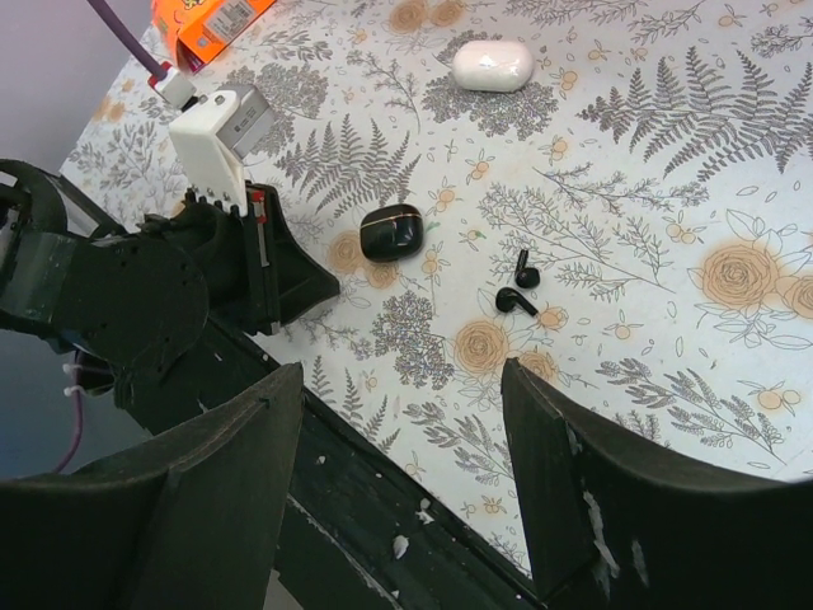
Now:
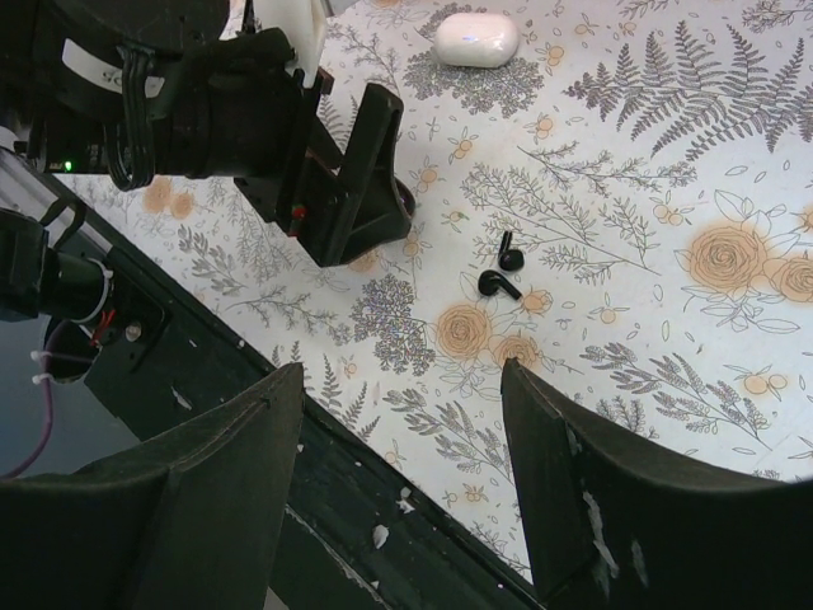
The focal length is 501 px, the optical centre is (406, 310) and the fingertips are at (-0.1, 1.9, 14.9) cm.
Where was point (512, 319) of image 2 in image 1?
[529, 335]
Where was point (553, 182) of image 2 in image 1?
[568, 202]
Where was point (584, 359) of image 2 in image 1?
[600, 374]
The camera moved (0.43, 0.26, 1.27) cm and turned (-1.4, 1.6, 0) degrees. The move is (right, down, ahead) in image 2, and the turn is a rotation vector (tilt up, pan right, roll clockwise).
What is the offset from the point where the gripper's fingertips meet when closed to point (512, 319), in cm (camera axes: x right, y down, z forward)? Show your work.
In image 1: (529, 335)
Lens distortion: small
Corrected for the turn = (529, 335) rotated by (1.4, -1.6, 0) degrees = (514, 323)
Disparity in y = 323 - 319 = 4 px, too small to triangulate
Estimated depth: about 34.6 cm
Right of the camera = (x - centre x) * depth / focal length = (512 - 406) * 34.6 / 501 = 7.3 cm
Down from the camera = (y - centre y) * depth / focal length = (319 - 310) * 34.6 / 501 = 0.6 cm
Offset = (right, down, depth) - fingertips = (7.3, 0.6, 34.6) - (-0.1, 1.9, 14.9) = (7.4, -1.3, 19.7) cm
Would the fingertips close on that exact spot? no
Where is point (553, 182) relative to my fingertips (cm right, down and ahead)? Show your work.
In image 1: (568, 202)
Lens distortion: small
Corrected for the turn = (568, 202) rotated by (1.4, -1.6, 0) degrees = (554, 190)
Disparity in y = 190 - 182 = 8 px, too small to triangulate
Estimated depth: about 35.5 cm
Right of the camera = (x - centre x) * depth / focal length = (553 - 406) * 35.5 / 501 = 10.4 cm
Down from the camera = (y - centre y) * depth / focal length = (182 - 310) * 35.5 / 501 = -9.1 cm
Offset = (right, down, depth) - fingertips = (10.4, -9.1, 35.5) - (-0.1, 1.9, 14.9) = (10.5, -11.0, 20.6) cm
Would the fingertips close on that exact spot? no
